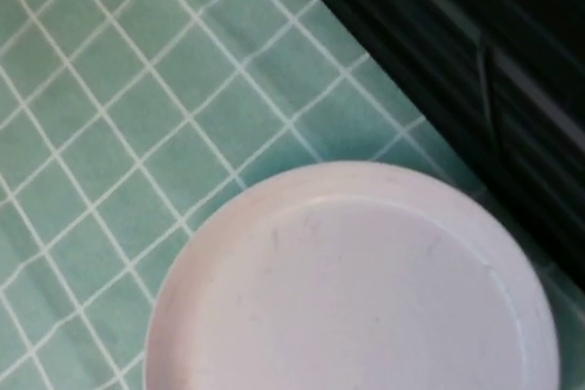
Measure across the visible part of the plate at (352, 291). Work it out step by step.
Real size ≈ 19.2 cm
Edges: (146, 348), (555, 348)
Size in pixels = 555 - 146 = 409 px
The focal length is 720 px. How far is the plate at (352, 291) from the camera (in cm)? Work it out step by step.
Distance = focal length × real size / size in pixels = 720 × 19.2 / 409 = 33.8 cm
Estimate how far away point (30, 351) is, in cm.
42.7
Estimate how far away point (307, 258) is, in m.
0.367
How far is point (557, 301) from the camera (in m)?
0.318
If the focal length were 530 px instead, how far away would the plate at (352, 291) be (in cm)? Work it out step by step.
Distance = focal length × real size / size in pixels = 530 × 19.2 / 409 = 24.9 cm
